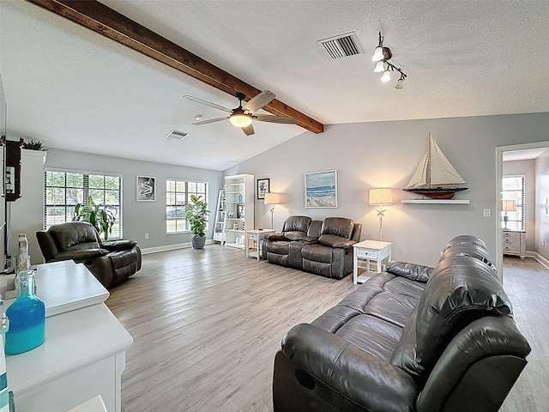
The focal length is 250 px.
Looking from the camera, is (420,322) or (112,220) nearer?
(420,322)

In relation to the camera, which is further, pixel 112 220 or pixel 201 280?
pixel 112 220

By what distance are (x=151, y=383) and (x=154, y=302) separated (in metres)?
1.60

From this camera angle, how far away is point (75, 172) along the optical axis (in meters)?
5.46

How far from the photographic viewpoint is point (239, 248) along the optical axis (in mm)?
7105

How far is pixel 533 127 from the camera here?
350 centimetres

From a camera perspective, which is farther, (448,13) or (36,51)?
(36,51)

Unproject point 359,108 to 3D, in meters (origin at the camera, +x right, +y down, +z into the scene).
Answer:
(1.43, -1.63, 4.19)

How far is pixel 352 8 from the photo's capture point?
1.96 m

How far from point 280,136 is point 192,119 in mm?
2228

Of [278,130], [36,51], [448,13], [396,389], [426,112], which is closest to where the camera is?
[396,389]

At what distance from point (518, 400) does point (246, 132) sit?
12.8ft

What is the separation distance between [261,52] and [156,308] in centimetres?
324

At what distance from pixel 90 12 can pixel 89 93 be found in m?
1.65

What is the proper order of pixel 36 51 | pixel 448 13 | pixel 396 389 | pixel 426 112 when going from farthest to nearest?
pixel 426 112
pixel 36 51
pixel 448 13
pixel 396 389

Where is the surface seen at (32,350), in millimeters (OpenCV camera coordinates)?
(-949, 566, 978)

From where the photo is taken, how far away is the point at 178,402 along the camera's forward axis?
1672 mm

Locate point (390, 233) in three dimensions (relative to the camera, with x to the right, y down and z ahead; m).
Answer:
(2.23, 0.53, 4.78)

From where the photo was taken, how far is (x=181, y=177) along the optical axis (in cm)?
727

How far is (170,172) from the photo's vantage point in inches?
276

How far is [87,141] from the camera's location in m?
4.99

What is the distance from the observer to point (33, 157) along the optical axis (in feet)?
13.7

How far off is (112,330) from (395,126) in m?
5.03
